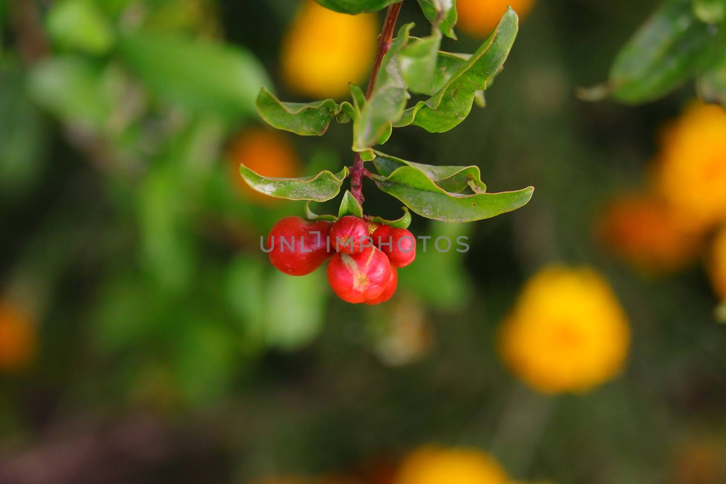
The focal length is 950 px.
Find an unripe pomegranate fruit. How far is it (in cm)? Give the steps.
Pixel: (359, 275)
Opposite edges: (328, 281), (390, 268)
Span in the image = sqrt((390 - 328)^2 + (281 - 268)^2) = 63 px
Actual span ≈ 1.4 cm
Depth = focal length * actual span / span in the image = 950 * 1.4 / 63 = 21.1 cm
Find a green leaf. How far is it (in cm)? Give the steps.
Pixel: (446, 201)
Opposite edges: (375, 182), (525, 204)
Span in the image = sqrt((525 - 375)^2 + (204 - 182)^2) = 152 px
Actual span ≈ 3.3 cm
Depth = focal length * actual span / span in the image = 950 * 3.3 / 152 = 20.6 cm
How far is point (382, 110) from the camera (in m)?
0.19
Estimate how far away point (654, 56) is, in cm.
30.6
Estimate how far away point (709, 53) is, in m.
0.30
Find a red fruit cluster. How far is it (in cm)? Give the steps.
Pixel: (347, 251)
Opposite edges: (267, 240), (411, 262)
Span in the image = sqrt((411 - 267)^2 + (262 - 240)^2) = 146 px
Actual span ≈ 3.2 cm
Depth = focal length * actual span / span in the image = 950 * 3.2 / 146 = 20.8 cm
